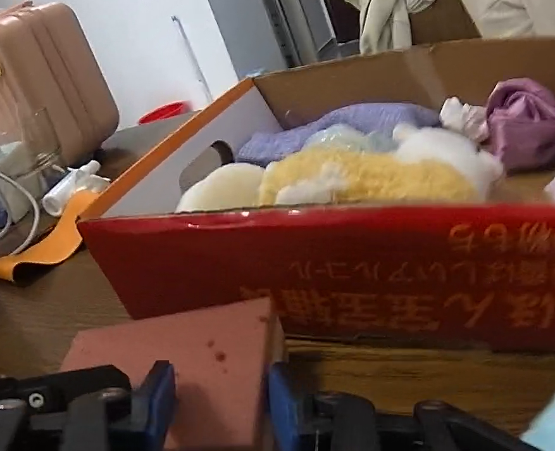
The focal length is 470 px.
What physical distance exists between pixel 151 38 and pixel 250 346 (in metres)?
2.98

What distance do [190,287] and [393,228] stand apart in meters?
0.10

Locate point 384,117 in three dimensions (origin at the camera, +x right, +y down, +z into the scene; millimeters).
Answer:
(71, -71, 301)

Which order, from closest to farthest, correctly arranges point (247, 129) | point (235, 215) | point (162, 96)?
point (235, 215)
point (247, 129)
point (162, 96)

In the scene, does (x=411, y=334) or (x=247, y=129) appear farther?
(x=247, y=129)

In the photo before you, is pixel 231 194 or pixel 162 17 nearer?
pixel 231 194

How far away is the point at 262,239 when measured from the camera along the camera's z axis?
0.18 meters

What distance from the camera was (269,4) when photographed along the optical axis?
11.172ft

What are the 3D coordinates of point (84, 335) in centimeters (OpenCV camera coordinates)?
(-8.0, 4.5, 18.1)

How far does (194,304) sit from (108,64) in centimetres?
315.2

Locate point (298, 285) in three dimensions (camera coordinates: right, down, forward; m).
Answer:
(0.008, 0.024, 0.187)

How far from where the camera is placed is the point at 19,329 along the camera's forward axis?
11.51 inches

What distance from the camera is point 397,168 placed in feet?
0.64

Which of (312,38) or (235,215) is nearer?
(235,215)

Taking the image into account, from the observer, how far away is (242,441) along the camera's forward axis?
121mm

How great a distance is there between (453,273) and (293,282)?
0.06 metres

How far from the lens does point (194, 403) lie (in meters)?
0.14

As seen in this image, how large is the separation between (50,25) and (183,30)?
2.36 m

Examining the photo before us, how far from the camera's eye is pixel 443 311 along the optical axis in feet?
0.55

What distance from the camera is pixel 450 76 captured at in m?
0.33

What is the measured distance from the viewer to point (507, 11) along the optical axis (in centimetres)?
82.2

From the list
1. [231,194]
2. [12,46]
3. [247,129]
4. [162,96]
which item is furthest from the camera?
[162,96]

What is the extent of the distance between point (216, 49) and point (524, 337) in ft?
9.22
